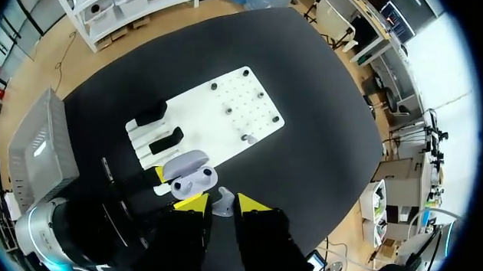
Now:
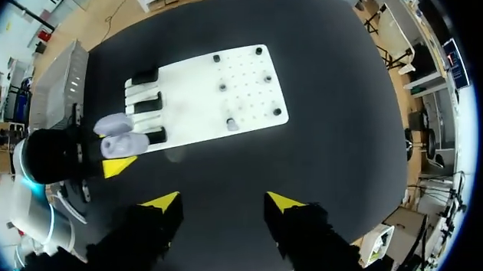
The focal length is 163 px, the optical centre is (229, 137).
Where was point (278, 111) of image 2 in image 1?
[277, 118]
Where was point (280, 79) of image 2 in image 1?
[269, 92]
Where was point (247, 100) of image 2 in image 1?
[250, 117]
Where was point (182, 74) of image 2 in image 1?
[185, 106]
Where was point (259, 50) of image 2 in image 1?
[246, 72]
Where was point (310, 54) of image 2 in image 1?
[283, 66]
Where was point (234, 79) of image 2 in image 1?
[234, 102]
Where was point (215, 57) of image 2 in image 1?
[212, 85]
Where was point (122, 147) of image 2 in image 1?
[200, 183]
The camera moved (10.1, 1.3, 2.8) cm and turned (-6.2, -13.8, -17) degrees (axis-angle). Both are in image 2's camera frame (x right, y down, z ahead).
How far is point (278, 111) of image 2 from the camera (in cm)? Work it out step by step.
Match in image 1: (277, 118)
Lens distortion: small
Without the rotation = (277, 118) rotated by (6.2, 13.8, 17) degrees = (331, 120)
Parallax in x = 331 - 278 = 53 px
Pixels from centre = 331 - 229 = 102 px
Depth = (focal length · move right - pixels from centre · move ahead) / parallax = (163 · 10.1 - 102 · 2.8) / 53 = (1646.3 - 285.6) / 53 = 1360.7 / 53 = 25.7 cm
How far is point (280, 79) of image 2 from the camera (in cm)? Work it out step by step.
Match in image 1: (269, 92)
Lens distortion: too large to triangulate
Depth by eye ≈ 27.1 cm
